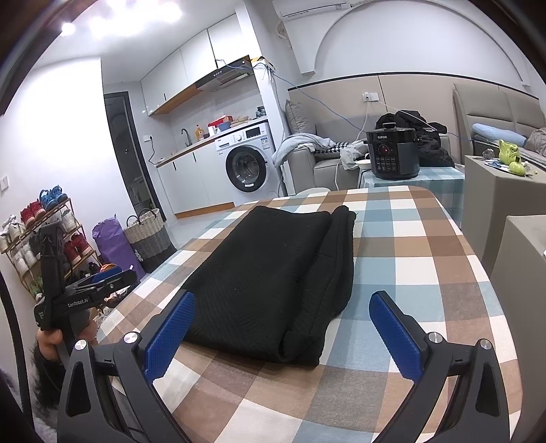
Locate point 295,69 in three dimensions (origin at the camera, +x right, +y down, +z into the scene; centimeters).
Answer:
(20.6, -218.6, 214.1)

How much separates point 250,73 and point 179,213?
2409 mm

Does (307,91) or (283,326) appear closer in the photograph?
(283,326)

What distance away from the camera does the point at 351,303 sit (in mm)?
258

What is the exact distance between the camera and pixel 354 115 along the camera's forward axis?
2.139 m

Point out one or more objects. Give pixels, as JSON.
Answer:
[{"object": "shoe rack", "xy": [38, 239]}]

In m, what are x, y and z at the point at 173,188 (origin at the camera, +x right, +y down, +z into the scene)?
(-1.652, -0.701, 2.910)

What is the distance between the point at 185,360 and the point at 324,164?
6.042ft

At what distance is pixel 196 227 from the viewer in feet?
7.977

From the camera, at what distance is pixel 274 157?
1789mm

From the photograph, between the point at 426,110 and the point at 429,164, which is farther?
the point at 426,110

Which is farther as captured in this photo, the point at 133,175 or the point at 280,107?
the point at 133,175

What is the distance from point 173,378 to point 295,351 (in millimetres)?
167

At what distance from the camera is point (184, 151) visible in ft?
8.333

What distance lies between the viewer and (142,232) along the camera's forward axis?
53.42 inches

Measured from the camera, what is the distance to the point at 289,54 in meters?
2.034

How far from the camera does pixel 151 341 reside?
65 mm

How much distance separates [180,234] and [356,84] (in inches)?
114.45
